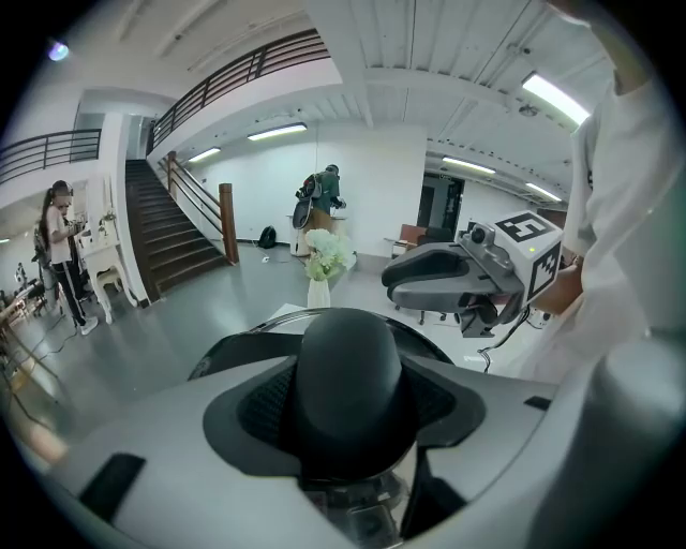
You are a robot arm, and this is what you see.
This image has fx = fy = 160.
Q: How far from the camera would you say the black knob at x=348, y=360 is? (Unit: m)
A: The camera is 0.1 m from the black knob at x=348, y=360.
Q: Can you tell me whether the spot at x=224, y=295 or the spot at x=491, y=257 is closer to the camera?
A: The spot at x=491, y=257 is the nearer one.
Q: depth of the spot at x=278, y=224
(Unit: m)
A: The spot at x=278, y=224 sits about 3.3 m away.
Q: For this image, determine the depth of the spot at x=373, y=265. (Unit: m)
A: Around 3.0 m.
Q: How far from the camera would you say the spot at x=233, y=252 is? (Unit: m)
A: 2.4 m or so.
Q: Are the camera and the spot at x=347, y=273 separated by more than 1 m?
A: yes
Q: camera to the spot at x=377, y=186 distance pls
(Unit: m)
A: Roughly 2.7 m.
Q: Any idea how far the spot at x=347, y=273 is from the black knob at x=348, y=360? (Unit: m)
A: My estimate is 2.5 m.
